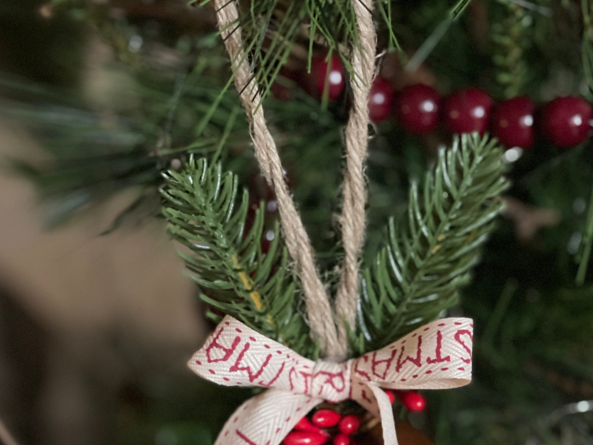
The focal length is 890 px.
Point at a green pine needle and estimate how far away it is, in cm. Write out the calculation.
Pixel: (433, 242)
Opposite edges: (362, 351), (493, 139)
Size in pixels = sqrt((493 - 362)^2 + (351 - 139)^2) = 249 px
Real size ≈ 7.2 cm
Depth = focal length * real size / size in pixels = 890 * 7.2 / 249 = 25.7 cm
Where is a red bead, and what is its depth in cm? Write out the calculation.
Pixel: (566, 121)
Opposite edges: (542, 133), (592, 108)
Size in pixels = sqrt((592 - 542)^2 + (133 - 108)^2) = 56 px
Real size ≈ 1.8 cm
Depth = focal length * real size / size in pixels = 890 * 1.8 / 56 = 28.6 cm
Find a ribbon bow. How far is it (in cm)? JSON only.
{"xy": [301, 395], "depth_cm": 25.1}
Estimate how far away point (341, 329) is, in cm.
25.7
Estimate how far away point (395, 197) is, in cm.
35.5
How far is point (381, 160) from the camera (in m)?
0.345
